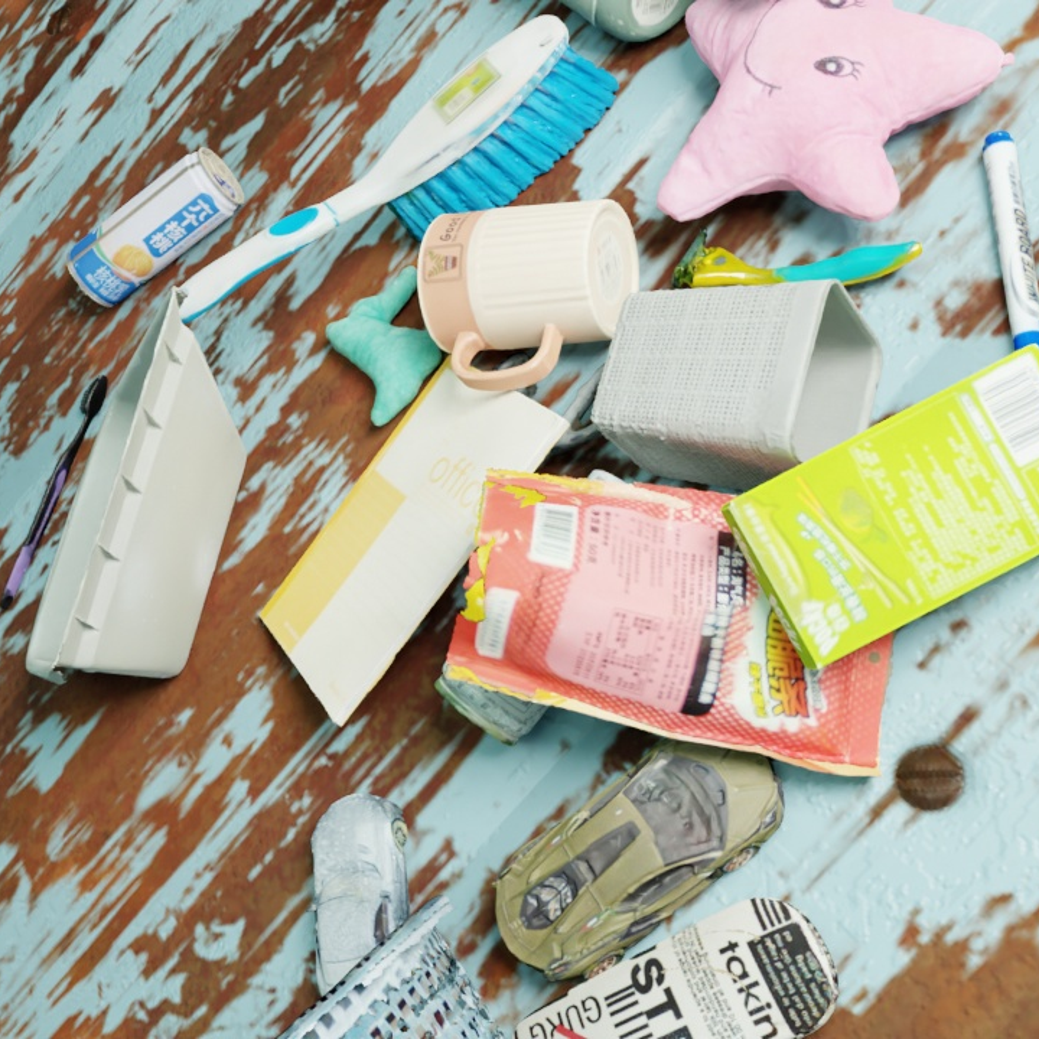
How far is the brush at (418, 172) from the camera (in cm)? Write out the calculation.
Edges: (184, 321), (567, 29)
Actual span across the view ≈ 30.3 cm
Apparent span = √((567 - 184)² + (321 - 29)²) = 482 px
Focal length ≈ 1320 px
Depth = focal length · actual span / apparent span = 1320 · 30.3 / 482 = 83.0 cm
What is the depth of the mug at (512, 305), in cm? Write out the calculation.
Edges: (418, 283), (638, 283)
Actual span across the view ≈ 12.7 cm
Apparent span = 638 - 418 = 220 px
Depth = focal length · actual span / apparent span = 1320 · 12.7 / 220 = 76.2 cm
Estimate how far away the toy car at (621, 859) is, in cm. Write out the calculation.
Edges: (512, 953), (766, 757)
Actual span across the view ≈ 15.6 cm
Apparent span = √((766 - 512)² + (953 - 757)²) = 321 px
Depth = focal length · actual span / apparent span = 1320 · 15.6 / 321 = 64.1 cm
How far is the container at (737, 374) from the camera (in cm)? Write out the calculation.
Edges: (599, 383), (879, 381)
Actual span across the view ≈ 14.3 cm
Apparent span = √((879 - 599)² + (383 - 381)²) = 280 px
Depth = focal length · actual span / apparent span = 1320 · 14.3 / 280 = 67.4 cm
